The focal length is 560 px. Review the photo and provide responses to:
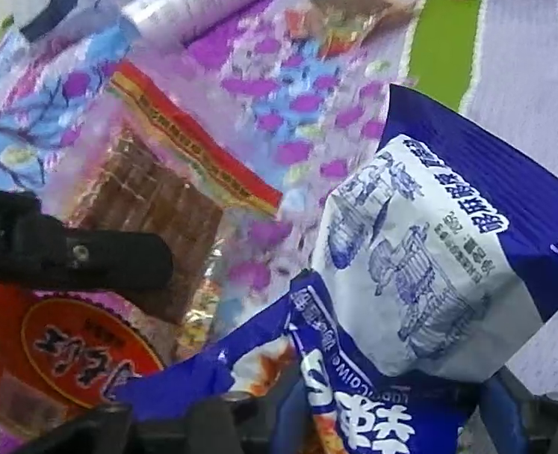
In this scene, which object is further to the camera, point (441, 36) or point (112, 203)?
point (441, 36)

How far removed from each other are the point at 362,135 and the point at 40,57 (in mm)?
413

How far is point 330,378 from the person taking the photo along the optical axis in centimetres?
13.4

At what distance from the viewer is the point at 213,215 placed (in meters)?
0.21

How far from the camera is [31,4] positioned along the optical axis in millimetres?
515

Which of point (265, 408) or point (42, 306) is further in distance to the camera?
point (42, 306)

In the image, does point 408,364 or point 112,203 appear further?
point 112,203

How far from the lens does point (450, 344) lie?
0.12 meters

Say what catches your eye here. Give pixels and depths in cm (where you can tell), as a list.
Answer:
- blue-and-white bag [445,264]: 11.5 cm
- red packet [49,354]
- blue bag [355,436]: 12.4 cm
- foil snack [355,13]: 39.8 cm

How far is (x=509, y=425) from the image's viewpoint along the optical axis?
95 mm

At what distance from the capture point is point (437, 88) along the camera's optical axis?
0.32 m

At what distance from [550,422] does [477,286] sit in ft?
0.11

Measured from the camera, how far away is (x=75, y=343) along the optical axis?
17.7 cm

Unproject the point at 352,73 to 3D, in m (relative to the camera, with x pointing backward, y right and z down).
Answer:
(-0.368, 0.048, -0.105)

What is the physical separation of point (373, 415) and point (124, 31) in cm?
43.9

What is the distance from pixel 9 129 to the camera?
39.0 centimetres

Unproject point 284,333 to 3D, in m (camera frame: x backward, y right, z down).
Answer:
(-0.152, 0.001, 0.029)

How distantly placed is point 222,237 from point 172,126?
4.7cm
